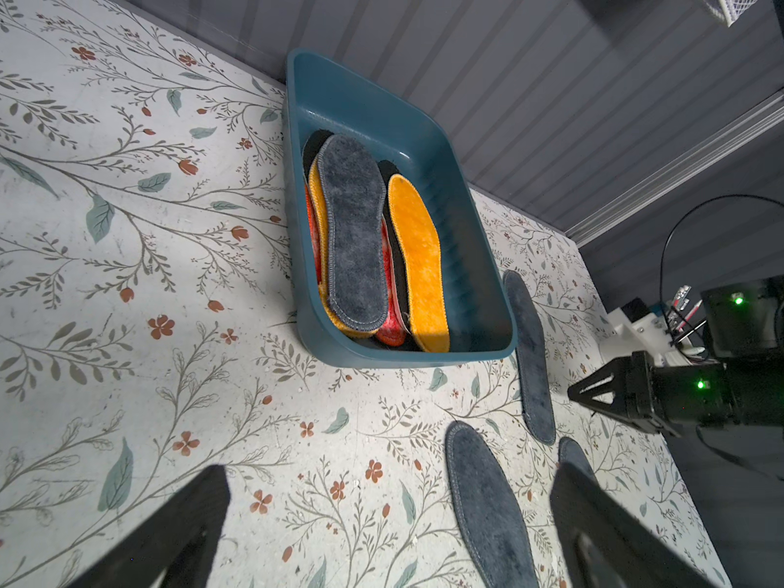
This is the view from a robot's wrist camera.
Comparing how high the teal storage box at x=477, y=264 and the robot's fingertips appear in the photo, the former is higher.
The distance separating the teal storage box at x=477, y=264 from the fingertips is 339 mm.
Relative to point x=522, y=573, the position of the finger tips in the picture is higher.
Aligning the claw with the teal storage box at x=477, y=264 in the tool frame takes 110 mm to the right and 65 mm down.
